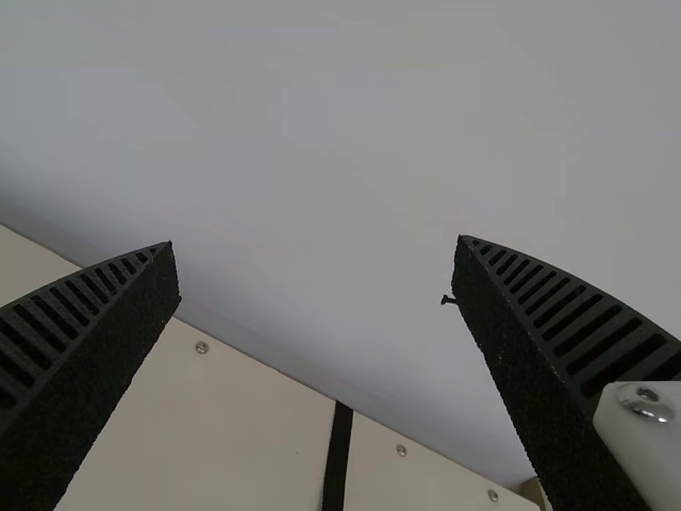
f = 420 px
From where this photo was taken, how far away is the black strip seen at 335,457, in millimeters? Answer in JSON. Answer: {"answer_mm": 424}
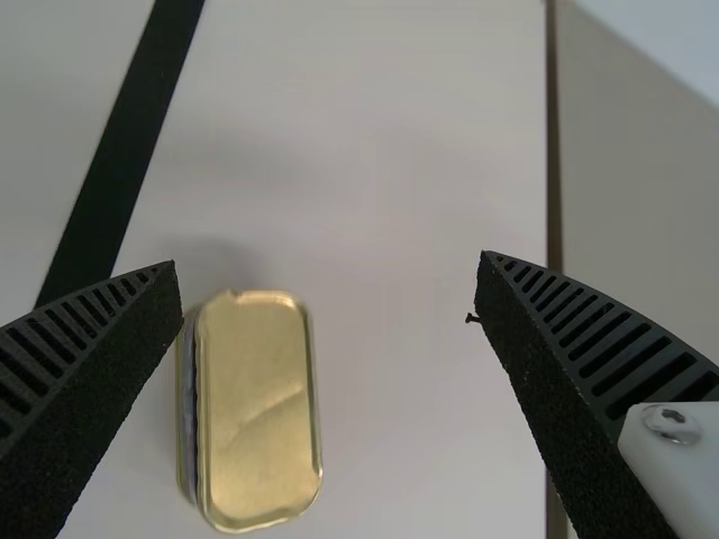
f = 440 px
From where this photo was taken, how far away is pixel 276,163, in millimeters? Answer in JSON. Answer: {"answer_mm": 257}
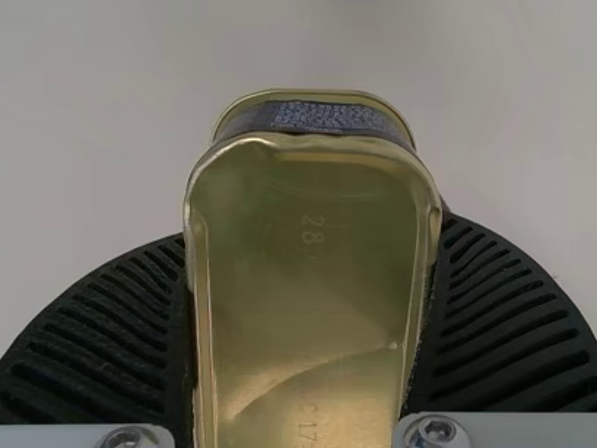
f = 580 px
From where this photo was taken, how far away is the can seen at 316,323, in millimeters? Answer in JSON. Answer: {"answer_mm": 106}
